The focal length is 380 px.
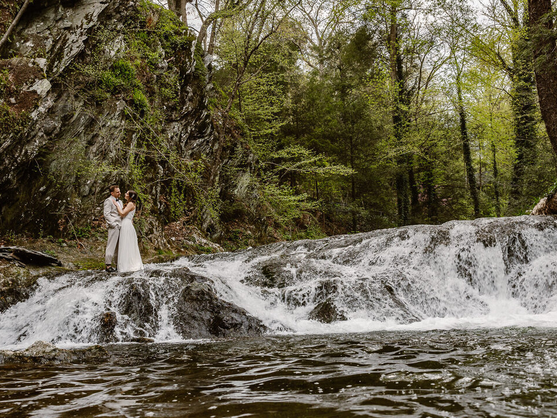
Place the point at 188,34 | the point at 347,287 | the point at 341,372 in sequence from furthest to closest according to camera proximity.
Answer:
1. the point at 188,34
2. the point at 347,287
3. the point at 341,372

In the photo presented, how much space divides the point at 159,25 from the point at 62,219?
8.76m

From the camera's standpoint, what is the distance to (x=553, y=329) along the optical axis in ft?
18.4

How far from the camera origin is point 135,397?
120 inches

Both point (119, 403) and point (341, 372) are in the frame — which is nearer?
point (119, 403)

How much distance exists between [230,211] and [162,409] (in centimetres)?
1523

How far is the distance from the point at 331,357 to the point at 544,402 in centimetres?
220

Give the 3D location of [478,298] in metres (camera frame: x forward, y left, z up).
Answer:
(8.13, -4.15, -1.86)

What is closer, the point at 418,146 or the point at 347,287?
the point at 347,287

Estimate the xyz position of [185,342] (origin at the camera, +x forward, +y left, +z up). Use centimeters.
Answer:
(605, 152, -218)

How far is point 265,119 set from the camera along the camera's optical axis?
2056cm

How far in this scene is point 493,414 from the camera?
2351mm

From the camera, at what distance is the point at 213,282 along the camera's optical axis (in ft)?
26.1

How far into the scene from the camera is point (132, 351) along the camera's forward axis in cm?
531

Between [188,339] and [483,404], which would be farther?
[188,339]

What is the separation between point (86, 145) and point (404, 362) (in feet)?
36.3

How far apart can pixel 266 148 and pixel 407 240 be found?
11.5m

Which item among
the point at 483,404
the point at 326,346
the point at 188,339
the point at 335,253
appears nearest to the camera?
the point at 483,404

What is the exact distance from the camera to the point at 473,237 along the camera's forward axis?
9166 millimetres

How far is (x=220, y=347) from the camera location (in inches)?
214

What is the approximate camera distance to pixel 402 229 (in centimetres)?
1080

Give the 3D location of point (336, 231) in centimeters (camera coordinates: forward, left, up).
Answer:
(2390, -356, -144)

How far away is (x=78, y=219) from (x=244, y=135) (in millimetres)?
10435
